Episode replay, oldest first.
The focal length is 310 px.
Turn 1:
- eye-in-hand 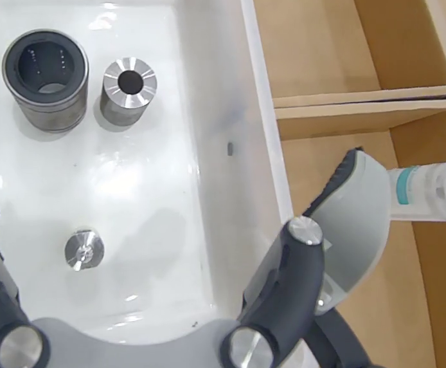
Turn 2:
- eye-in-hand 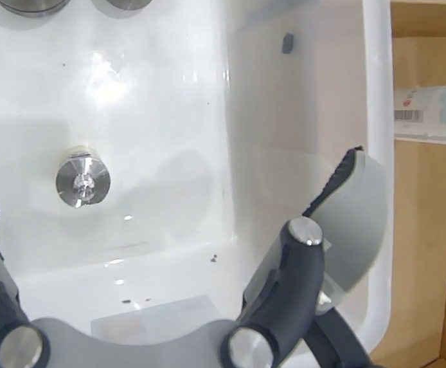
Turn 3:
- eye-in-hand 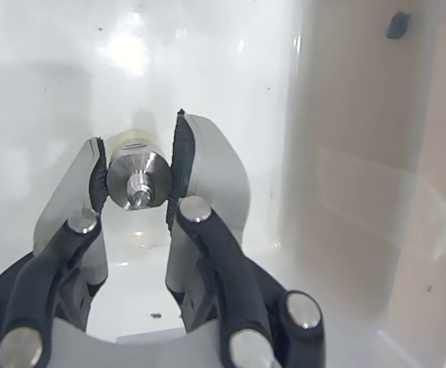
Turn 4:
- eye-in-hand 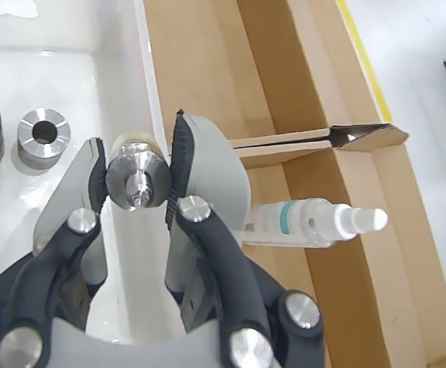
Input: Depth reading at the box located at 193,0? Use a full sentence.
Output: The box located at 193,0 is at a depth of 0.36 m.
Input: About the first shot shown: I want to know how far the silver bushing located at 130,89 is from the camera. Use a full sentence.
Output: The silver bushing located at 130,89 has a depth from the camera of 0.21 m.
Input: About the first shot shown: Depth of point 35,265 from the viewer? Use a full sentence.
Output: Point 35,265 is at a depth of 0.21 m.
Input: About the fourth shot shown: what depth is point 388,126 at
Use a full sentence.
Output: Point 388,126 lies at roughly 0.36 m from the camera.
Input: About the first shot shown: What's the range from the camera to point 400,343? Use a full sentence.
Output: Along the camera's viewing axis, point 400,343 is 0.34 m out.
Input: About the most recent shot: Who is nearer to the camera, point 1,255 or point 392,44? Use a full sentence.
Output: Point 1,255 and point 392,44 differ in depth, and the closer of them is point 1,255.
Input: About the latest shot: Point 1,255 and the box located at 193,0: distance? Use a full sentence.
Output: A straight line from point 1,255 to the box located at 193,0 would be 0.35 m long.
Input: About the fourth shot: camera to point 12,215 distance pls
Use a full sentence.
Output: Point 12,215 is at a depth of 0.23 m.
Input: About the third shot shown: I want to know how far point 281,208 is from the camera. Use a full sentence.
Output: The range from the camera to point 281,208 is 0.20 m.
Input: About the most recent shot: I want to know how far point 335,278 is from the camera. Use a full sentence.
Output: Seen from the camera, point 335,278 lies at a depth of 0.38 m.
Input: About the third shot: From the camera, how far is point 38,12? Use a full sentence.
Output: In camera coordinates, point 38,12 has a depth of 0.11 m.
